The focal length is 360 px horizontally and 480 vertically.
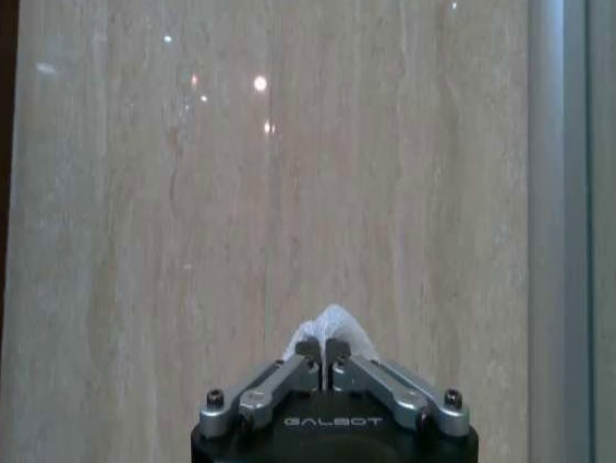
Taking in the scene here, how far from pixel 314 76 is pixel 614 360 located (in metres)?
0.338

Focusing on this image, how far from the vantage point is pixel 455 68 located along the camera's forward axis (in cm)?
35.8

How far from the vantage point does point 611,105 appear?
1.069ft

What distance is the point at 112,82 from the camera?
1.119 feet

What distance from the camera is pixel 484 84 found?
358 mm

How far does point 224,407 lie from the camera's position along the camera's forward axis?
4.85 inches

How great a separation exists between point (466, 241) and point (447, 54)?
14.4 centimetres

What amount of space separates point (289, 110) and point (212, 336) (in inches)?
7.10

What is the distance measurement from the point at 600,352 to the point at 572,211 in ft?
0.311

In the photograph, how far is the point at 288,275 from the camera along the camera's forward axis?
0.338 m

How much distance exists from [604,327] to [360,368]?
0.287 meters

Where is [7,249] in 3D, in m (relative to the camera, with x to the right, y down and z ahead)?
(-0.287, 0.013, 0.327)

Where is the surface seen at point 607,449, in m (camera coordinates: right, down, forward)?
(0.257, 0.140, 0.301)

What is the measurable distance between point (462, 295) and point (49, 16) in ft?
1.499

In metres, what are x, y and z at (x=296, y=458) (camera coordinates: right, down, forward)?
(-0.004, 0.053, 0.109)

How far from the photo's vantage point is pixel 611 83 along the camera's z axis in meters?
0.323

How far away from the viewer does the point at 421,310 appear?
34.1cm

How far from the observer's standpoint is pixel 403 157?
35.0 cm
